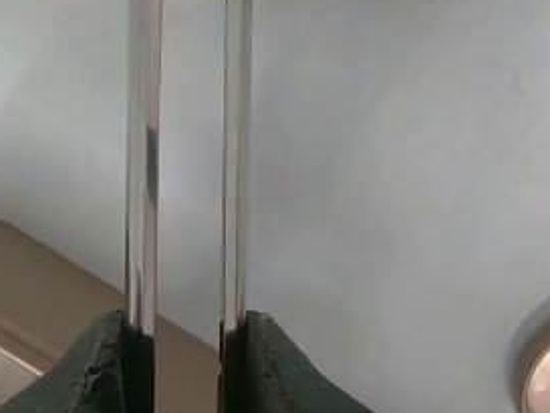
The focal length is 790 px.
Estimate how far from the lens the spot at column 55, row 27 is. (Unit: meters) Round it. Digits only. 0.21
Would you say the spot at column 101, row 25 sits under 0.1 m away from the camera? no
What distance is the spot at column 109, row 232 from the camera at (meters)? Round it. Digits only. 0.23
